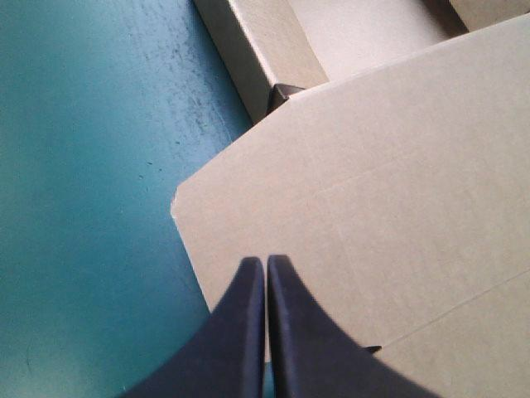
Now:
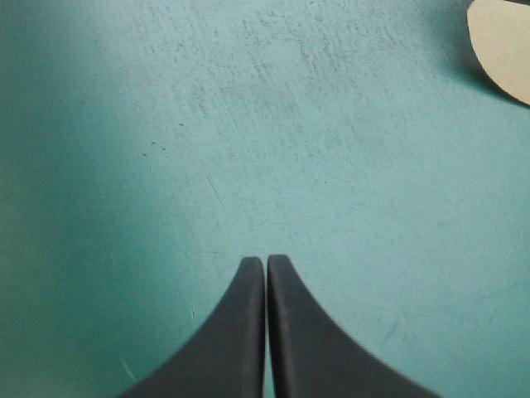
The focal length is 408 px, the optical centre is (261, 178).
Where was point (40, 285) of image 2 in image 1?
[42, 315]
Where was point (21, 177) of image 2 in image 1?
[16, 200]
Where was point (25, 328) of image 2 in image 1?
[29, 358]
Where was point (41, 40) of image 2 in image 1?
[28, 43]
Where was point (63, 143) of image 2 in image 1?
[57, 163]
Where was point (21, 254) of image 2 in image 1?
[20, 282]
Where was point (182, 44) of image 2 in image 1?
[178, 49]
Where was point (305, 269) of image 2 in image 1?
hidden
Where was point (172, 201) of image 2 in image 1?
[170, 226]
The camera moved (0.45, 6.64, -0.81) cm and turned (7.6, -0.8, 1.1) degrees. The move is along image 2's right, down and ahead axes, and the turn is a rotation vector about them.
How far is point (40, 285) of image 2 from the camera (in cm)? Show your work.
In image 1: (42, 315)
Lens distortion: small
With the camera's turn undone = (42, 315) rotated by (-7.6, 0.8, -1.1) degrees = (40, 382)
Shift in y = 382 − 285 = 97 px
Pixels from centre = 382 − 178 = 204 px
Depth = (focal length × move down − pixels from centre × move ahead) ÷ shift = (408 × 6.64 − 204 × (-0.81)) ÷ 97 = (2709.12 − (-165.24)) ÷ 97 = 2874.36 ÷ 97 = 29.6 cm
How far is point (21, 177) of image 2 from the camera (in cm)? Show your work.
In image 1: (16, 200)
Lens distortion: small
With the camera's turn undone = (16, 200) rotated by (-7.6, 0.8, -1.1) degrees = (21, 259)
Shift in y = 259 − 177 = 82 px
Pixels from centre = 259 − 178 = 81 px
Depth = (focal length × move down − pixels from centre × move ahead) ÷ shift = (408 × 6.64 − 81 × (-0.81)) ÷ 82 = (2709.12 − (-65.61)) ÷ 82 = 2774.73 ÷ 82 = 33.8 cm
